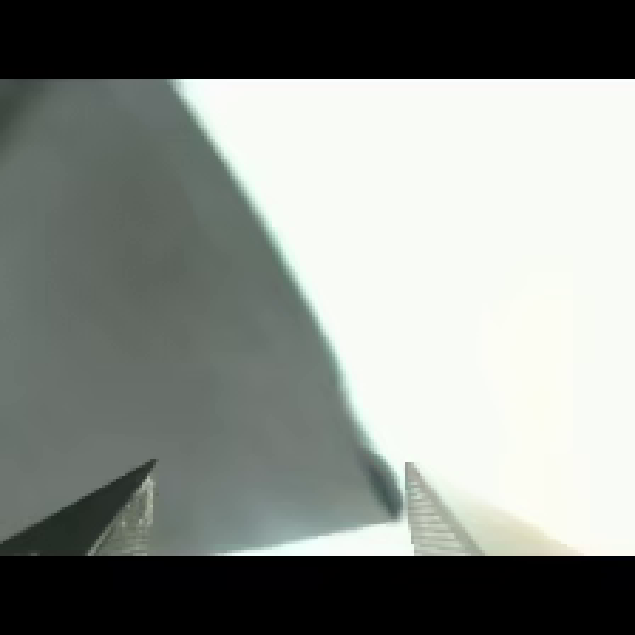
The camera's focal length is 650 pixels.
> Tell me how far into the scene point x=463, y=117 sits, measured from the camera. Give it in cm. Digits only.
19.3
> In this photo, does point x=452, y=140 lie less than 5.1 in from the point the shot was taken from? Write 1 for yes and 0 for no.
0
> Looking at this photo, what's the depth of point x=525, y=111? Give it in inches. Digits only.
7.3
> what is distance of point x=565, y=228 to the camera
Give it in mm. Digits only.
192
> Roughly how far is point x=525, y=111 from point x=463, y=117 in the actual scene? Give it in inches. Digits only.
0.7
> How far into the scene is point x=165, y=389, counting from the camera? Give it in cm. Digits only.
29.9
